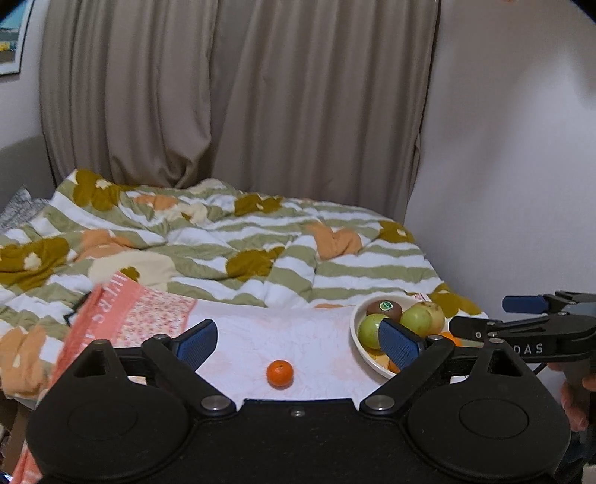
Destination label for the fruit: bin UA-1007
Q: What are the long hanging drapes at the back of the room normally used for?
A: Curtains like these are normally used to block light and give privacy.
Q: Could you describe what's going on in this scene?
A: A black robotic gripper with blue pads reaches toward a pale table that holds a piece of fruit and a bowl of more fruit. Behind it is a bed with a patterned cover, with long curtains drawn at the back. Another robotic gripper and part of a hand show at the right edge.
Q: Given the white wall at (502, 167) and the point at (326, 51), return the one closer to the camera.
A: The white wall at (502, 167)
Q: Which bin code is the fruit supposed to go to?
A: The fruit is supposed to go to bin UA-1007.
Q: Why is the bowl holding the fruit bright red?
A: The bowl isn't red; it's white.
